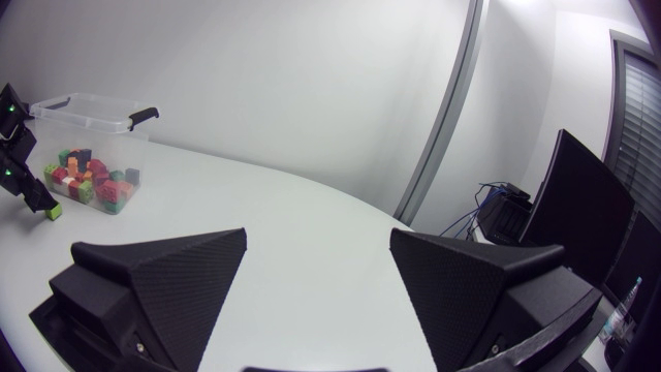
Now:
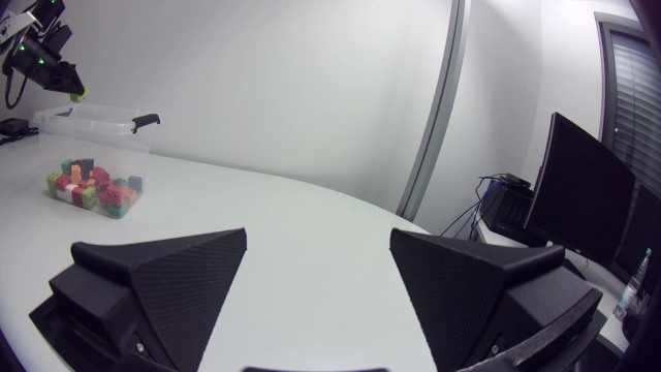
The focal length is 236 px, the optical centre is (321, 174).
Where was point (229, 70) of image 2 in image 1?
[234, 60]
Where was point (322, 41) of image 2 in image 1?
[332, 35]
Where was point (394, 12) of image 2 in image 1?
[407, 11]
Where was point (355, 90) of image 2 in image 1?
[362, 87]
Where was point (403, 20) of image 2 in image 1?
[416, 19]
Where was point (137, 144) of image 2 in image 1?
[135, 138]
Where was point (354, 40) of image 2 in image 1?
[365, 36]
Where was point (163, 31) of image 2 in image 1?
[168, 16]
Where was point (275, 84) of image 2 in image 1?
[280, 76]
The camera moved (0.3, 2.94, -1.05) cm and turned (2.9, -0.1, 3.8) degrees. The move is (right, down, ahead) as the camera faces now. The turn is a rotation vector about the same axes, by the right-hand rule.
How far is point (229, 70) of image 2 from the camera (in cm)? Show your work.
Match in image 1: (234, 60)
Lens distortion: too large to triangulate
Depth by eye ≈ 66.1 cm
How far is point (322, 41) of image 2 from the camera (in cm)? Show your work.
Match in image 1: (332, 35)
Lens distortion: too large to triangulate
Depth by eye ≈ 70.8 cm
